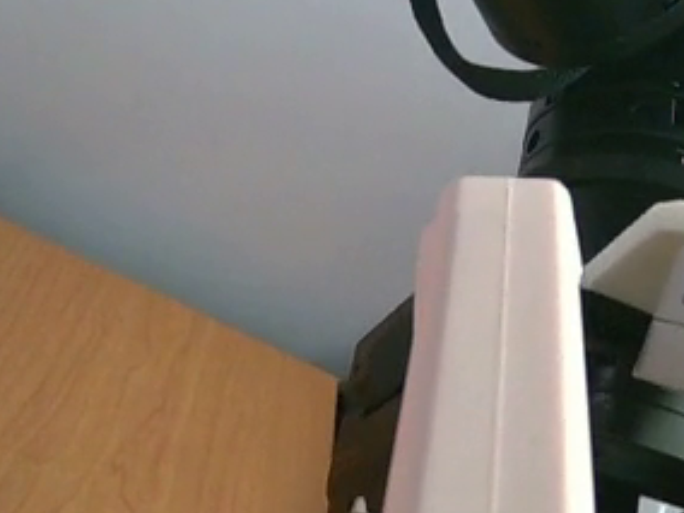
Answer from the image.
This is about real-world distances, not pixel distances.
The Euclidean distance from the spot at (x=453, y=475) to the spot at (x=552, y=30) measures 0.144 metres.
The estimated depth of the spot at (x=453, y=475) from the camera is 0.070 metres.
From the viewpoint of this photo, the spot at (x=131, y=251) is 0.715 metres away.
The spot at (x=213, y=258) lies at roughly 0.714 metres from the camera.
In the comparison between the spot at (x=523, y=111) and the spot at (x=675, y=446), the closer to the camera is the spot at (x=675, y=446).
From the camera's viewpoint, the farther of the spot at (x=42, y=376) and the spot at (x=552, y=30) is the spot at (x=42, y=376).
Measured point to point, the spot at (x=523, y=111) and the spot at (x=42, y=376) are 0.352 metres apart.
